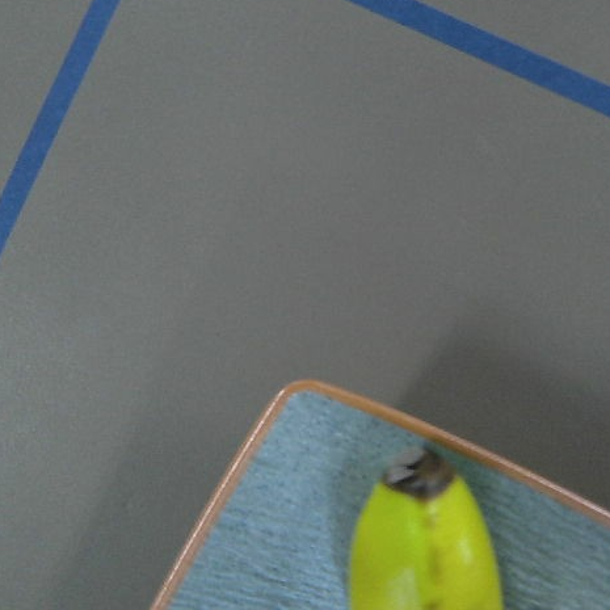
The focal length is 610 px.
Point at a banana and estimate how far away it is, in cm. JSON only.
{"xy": [421, 551], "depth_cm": 15.4}
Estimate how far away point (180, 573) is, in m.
0.18
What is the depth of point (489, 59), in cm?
22.5
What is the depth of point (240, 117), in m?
0.23
